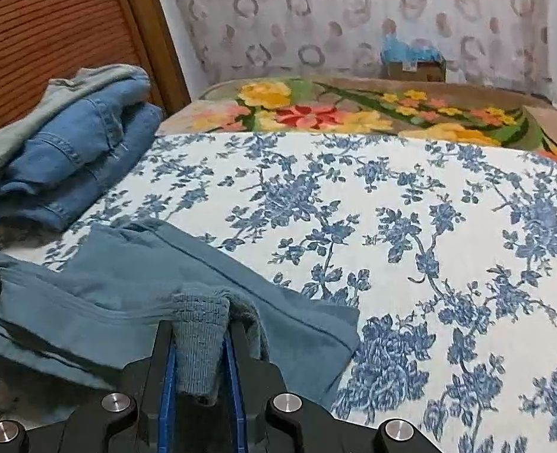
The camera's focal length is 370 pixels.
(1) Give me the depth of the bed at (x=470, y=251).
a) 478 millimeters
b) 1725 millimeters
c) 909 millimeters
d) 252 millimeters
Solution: d
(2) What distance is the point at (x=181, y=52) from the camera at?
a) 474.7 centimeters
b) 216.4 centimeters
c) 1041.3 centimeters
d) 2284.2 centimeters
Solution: b
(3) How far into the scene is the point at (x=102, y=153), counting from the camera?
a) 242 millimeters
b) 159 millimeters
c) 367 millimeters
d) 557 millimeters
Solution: c
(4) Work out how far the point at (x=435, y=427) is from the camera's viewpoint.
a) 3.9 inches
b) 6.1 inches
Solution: b
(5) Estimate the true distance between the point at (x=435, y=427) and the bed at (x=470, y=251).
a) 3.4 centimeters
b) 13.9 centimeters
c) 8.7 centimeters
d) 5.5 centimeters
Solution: b
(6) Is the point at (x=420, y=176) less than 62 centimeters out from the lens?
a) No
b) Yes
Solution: b
